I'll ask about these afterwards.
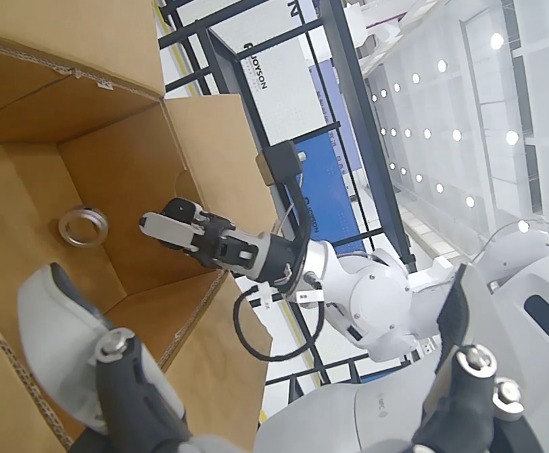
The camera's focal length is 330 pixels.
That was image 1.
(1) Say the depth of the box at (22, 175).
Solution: Measured from the camera, the box at (22, 175) is 0.37 m away.
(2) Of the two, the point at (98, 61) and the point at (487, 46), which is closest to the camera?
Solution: The nearer to the camera, of the point at (98, 61) and the point at (487, 46), is the point at (98, 61).
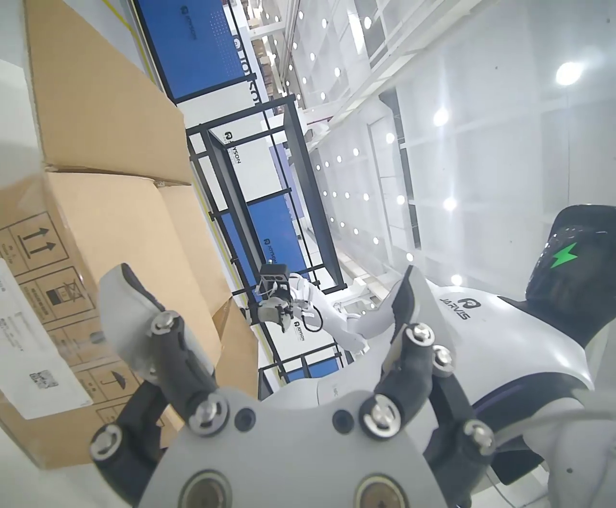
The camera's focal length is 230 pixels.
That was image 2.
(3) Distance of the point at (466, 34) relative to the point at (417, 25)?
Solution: The Euclidean distance from the point at (417, 25) to the point at (466, 34) measures 0.89 m.
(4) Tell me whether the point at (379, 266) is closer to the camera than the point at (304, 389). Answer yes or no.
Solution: no
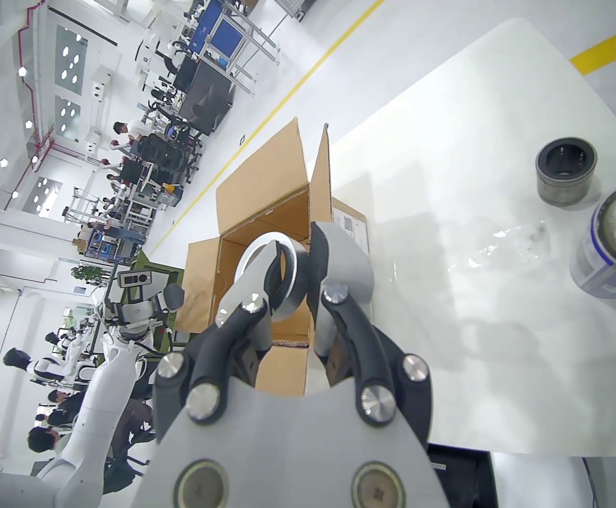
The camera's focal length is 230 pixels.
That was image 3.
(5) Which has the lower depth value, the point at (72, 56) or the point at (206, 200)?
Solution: For the point at (72, 56) versus the point at (206, 200), closer to the camera is the point at (206, 200).
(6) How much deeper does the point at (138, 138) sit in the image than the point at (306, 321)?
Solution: Taking the point at (306, 321) as the reference, the point at (138, 138) is farther away by 3.30 m.
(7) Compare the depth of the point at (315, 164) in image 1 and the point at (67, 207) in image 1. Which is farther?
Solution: Between the point at (67, 207) in image 1 and the point at (315, 164) in image 1, the one that lies farther from the camera is the point at (315, 164) in image 1.
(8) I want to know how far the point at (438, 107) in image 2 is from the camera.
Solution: The point at (438, 107) in image 2 is at a depth of 4.43 m.
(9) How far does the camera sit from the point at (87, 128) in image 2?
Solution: Measured from the camera, the point at (87, 128) in image 2 is 0.16 m away.
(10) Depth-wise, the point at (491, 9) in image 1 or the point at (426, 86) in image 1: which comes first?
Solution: Between the point at (491, 9) in image 1 and the point at (426, 86) in image 1, the one more in the foreground is the point at (491, 9) in image 1.
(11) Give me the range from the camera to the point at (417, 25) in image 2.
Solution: From where the picture was taken, the point at (417, 25) in image 2 is about 3.57 m away.
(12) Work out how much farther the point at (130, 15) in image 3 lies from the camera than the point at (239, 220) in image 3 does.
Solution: Relative to the camera, the point at (130, 15) in image 3 is deeper than the point at (239, 220) in image 3 by 3.57 m.
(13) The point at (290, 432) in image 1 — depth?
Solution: In camera coordinates, the point at (290, 432) in image 1 has a depth of 0.45 m.
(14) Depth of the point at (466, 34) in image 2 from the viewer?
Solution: The range from the camera to the point at (466, 34) in image 2 is 3.56 m.
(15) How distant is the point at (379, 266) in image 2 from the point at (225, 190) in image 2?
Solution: The distance separating the point at (225, 190) in image 2 and the point at (379, 266) in image 2 is roughly 6.51 m.
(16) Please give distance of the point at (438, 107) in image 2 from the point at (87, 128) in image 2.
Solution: The Euclidean distance from the point at (438, 107) in image 2 to the point at (87, 128) in image 2 measures 6.00 m.
